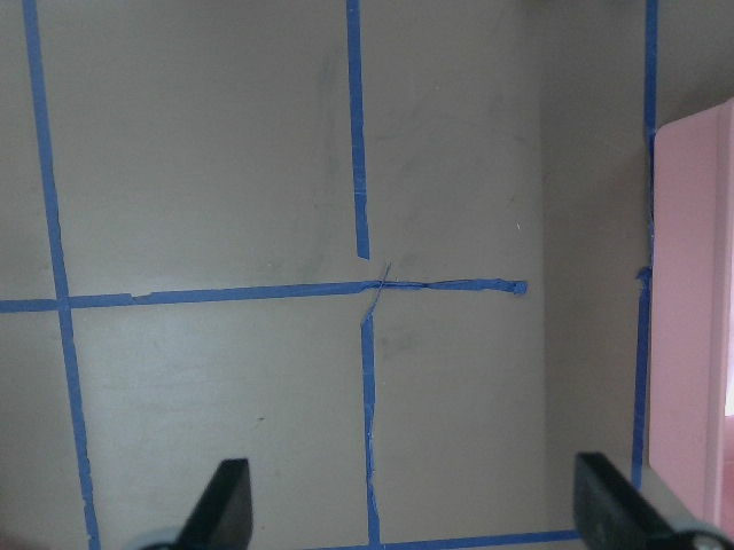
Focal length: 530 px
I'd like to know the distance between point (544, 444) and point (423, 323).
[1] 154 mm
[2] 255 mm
1
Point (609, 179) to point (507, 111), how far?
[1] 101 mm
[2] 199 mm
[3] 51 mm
1
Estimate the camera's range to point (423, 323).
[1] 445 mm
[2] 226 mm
1
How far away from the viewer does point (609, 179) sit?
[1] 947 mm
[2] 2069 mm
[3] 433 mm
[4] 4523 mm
3
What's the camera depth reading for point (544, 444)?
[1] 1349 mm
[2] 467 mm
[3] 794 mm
2
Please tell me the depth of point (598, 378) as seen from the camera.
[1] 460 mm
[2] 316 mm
1
